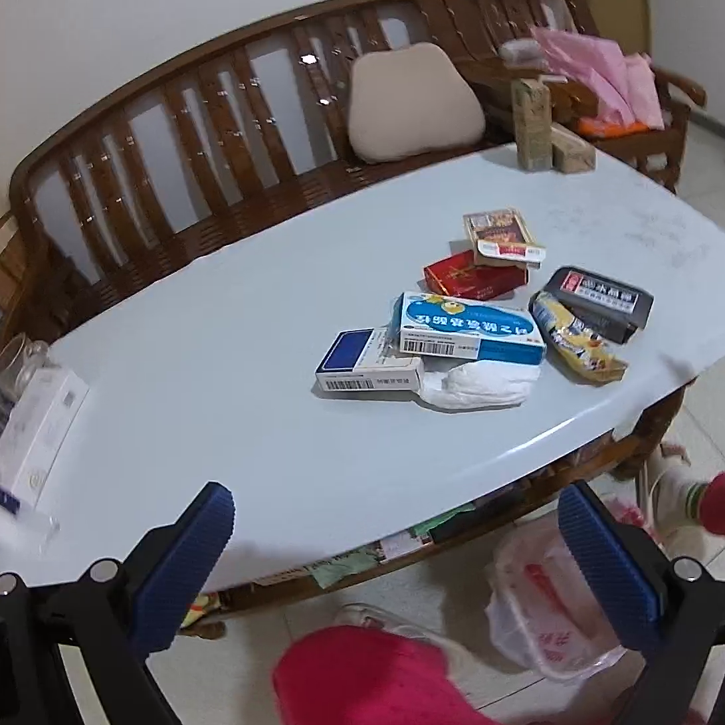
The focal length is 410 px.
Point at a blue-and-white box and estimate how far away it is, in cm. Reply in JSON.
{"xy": [444, 326], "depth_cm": 29.9}
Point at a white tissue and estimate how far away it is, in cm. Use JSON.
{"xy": [478, 383], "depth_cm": 29.4}
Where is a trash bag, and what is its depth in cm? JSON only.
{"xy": [548, 622], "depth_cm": 50.4}
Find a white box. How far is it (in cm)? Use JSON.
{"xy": [50, 404], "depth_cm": 37.2}
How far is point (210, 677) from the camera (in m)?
0.611
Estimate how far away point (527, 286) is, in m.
0.379
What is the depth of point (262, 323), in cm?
42.8
